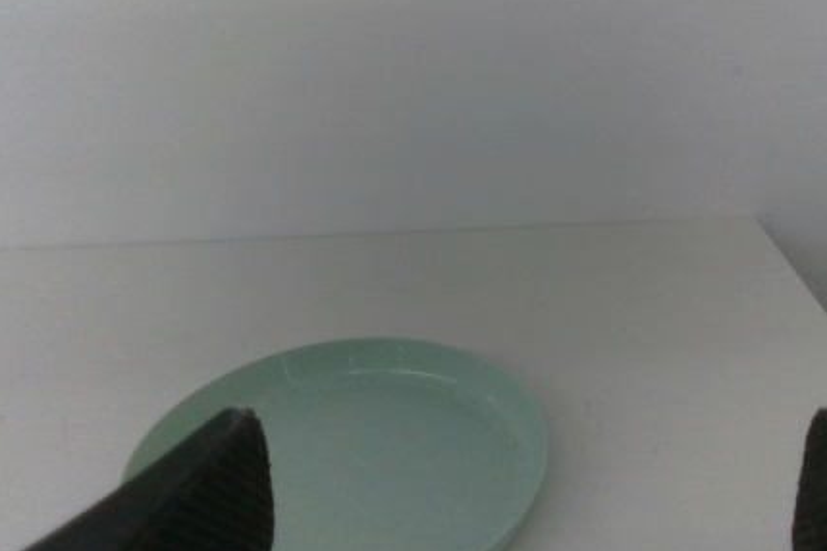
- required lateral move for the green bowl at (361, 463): Left
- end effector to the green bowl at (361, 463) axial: 0.249 m
